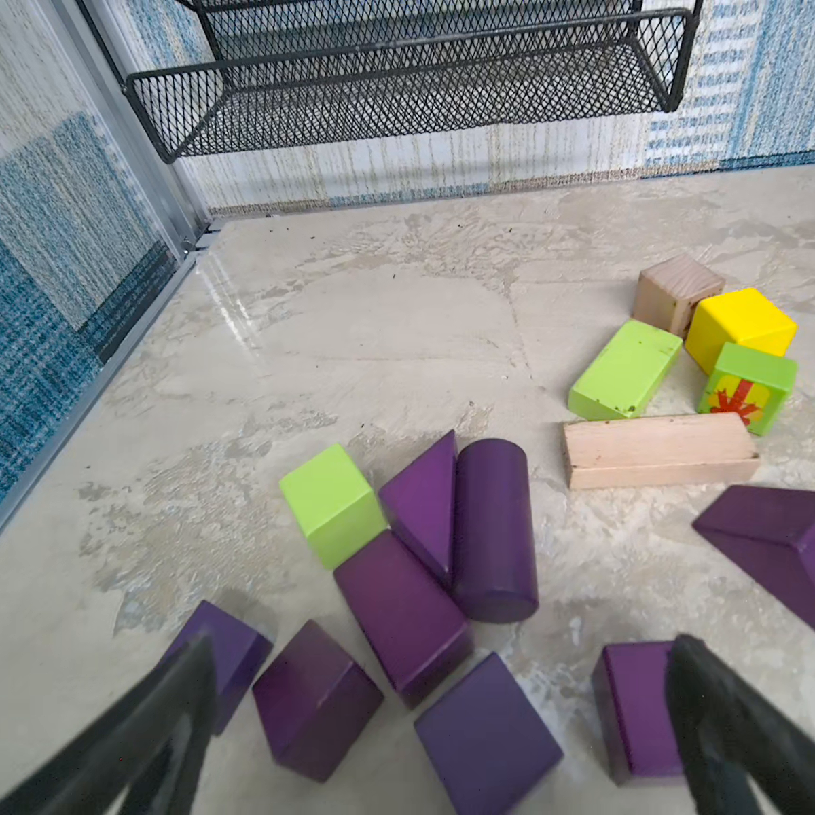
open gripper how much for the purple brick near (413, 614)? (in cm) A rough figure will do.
About 3 cm
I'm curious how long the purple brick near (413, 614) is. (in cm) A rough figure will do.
About 6 cm
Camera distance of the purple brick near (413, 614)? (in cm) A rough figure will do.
About 15 cm
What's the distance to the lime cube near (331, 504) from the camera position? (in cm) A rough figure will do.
About 18 cm
